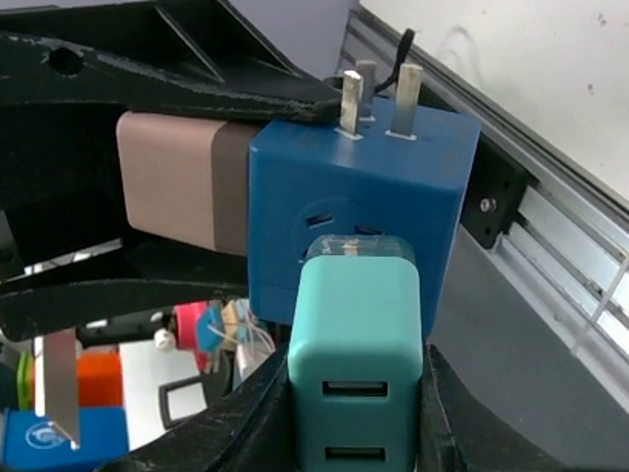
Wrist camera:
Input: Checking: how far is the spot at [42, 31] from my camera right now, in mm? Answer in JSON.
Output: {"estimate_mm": 198}
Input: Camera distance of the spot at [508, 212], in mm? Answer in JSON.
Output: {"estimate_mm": 441}
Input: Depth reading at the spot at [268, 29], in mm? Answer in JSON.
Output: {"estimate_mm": 723}
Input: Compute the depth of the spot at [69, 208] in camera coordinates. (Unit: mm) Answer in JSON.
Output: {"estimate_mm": 241}
